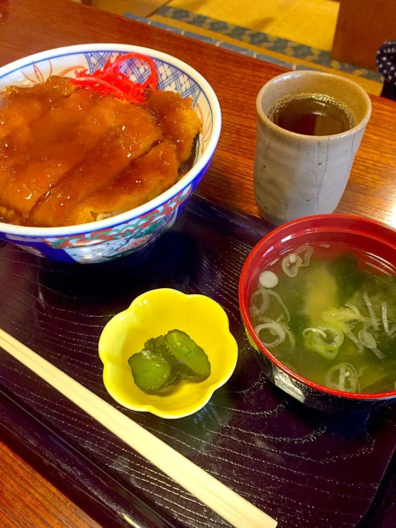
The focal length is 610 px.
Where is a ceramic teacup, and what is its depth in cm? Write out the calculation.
Location: (303, 155)
Edges: (281, 223), (329, 73)
Size in the image = √((329 - 281)² + (223 - 73)²) = 157 px
True size ≈ 10.2 cm
Distance = focal length × true size / size in the image = 610 × 10.2 / 157 = 39.6 cm
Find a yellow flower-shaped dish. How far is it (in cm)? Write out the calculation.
Location: (159, 323)
Edges: (103, 376), (227, 324)
Size in the image = √((227 - 103)² + (376 - 324)²) = 134 px
True size ≈ 8.1 cm
Distance = focal length × true size / size in the image = 610 × 8.1 / 134 = 36.9 cm
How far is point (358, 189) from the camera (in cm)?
45.4
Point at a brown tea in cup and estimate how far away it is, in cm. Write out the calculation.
Location: (311, 115)
Edges: (268, 111), (355, 120)
Size in the image = √((355 - 268)² + (120 - 111)²) = 87 px
True size ≈ 5.8 cm
Distance = focal length × true size / size in the image = 610 × 5.8 / 87 = 40.7 cm
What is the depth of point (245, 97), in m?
0.53
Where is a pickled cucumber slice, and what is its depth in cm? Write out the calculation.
Location: (188, 355)
Edges: (169, 331), (207, 377)
Size in the image = √((207 - 169)² + (377 - 331)²) = 60 px
True size ≈ 3.3 cm
Distance = focal length × true size / size in the image = 610 × 3.3 / 60 = 33.5 cm
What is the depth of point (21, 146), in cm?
38.7
